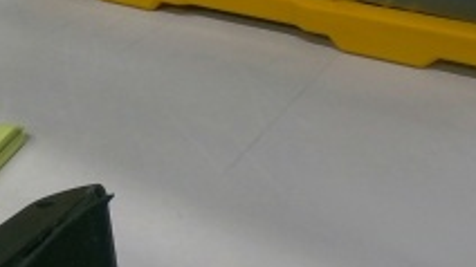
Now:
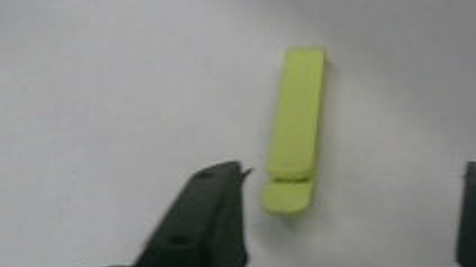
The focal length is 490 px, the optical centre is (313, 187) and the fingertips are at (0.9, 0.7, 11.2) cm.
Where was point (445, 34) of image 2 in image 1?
[100, 105]
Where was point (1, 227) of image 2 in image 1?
out of view
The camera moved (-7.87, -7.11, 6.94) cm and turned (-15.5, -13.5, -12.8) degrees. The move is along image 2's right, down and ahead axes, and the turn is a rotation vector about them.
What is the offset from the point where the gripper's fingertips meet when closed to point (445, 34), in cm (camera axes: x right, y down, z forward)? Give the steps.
Match in image 1: (100, 105)
Lens distortion: small
Corrected for the turn = (100, 105) rotated by (15.5, 13.5, 12.8) degrees = (251, -65)
Disparity in x = 251 − 445 = -194 px
Pixels from centre = 251 − 313 = -62 px
Depth = (focal length × move right − pixels from centre × move ahead) ÷ disparity = (490 × (-7.87) − (-62) × 6.94) ÷ (-194) = (-3856.3 − (-430.28)) ÷ (-194) = -3426.02 ÷ (-194) = 17.7 cm
Right of the camera = (x − centre x) × depth ÷ focal length = (445 − 313) × 17.7 ÷ 490 = 4.8 cm
Down from the camera = (y − centre y) × depth ÷ focal length = (34 − 187) × 17.7 ÷ 490 = -5.5 cm
From the fingertips = (right, down, depth) − fingertips = (4.8, -5.5, 17.7) − (0.9, 0.7, 11.2) = (3.9, -6.2, 6.5) cm
Between the fingers? no
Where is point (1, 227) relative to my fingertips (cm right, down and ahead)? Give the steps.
Match in image 1: out of view, so can't triangulate
Depth by eye ≈ 14.2 cm
Right of the camera = (x − centre x) × depth ÷ focal length = (1 − 313) × 14.2 ÷ 490 = -9.0 cm
Down from the camera = (y − centre y) × depth ÷ focal length = (227 − 187) × 14.2 ÷ 490 = 1.2 cm
From the fingertips = (right, down, depth) − fingertips = (-9.0, 1.2, 14.2) − (0.9, 0.7, 11.2) = (-9.9, 0.5, 3.0) cm
Between the fingers? no
